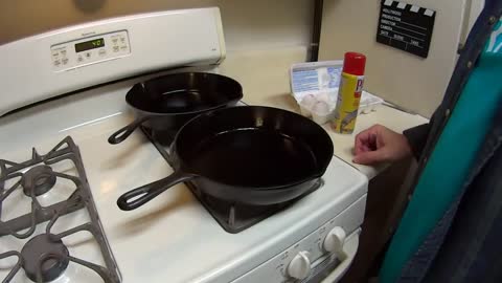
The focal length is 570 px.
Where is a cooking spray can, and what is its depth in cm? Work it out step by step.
Pixel: (349, 92)
Opposite edges: (342, 132), (356, 52)
Apparent span = √((356 − 342)² + (132 − 52)²) = 81 px
Real span ≈ 17.9 cm
Distance = focal length × real span / apparent span = 570 × 17.9 / 81 = 126.0 cm
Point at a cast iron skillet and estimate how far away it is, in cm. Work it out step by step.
Pixel: (245, 156)
Opposite edges: (117, 200), (331, 144)
Apparent span = √((331 − 117)² + (200 − 144)²) = 221 px
Real span ≈ 44.9 cm
Distance = focal length × real span / apparent span = 570 × 44.9 / 221 = 115.8 cm
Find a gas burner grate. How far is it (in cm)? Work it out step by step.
Pixel: (223, 207)
Opposite edges: (141, 129), (263, 219)
Apparent span = √((263 − 141)² + (219 − 129)²) = 152 px
Real span ≈ 28.3 cm
Distance = focal length × real span / apparent span = 570 × 28.3 / 152 = 106.1 cm
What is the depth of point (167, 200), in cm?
111.1
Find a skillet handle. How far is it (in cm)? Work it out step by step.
Pixel: (151, 191)
Opposite edges: (118, 205), (195, 175)
Apparent span = √((195 − 118)² + (205 − 175)²) = 83 px
Real span ≈ 14.0 cm
Distance = focal length × real span / apparent span = 570 × 14.0 / 83 = 96.1 cm
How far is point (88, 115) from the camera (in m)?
1.338
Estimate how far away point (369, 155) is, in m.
1.229
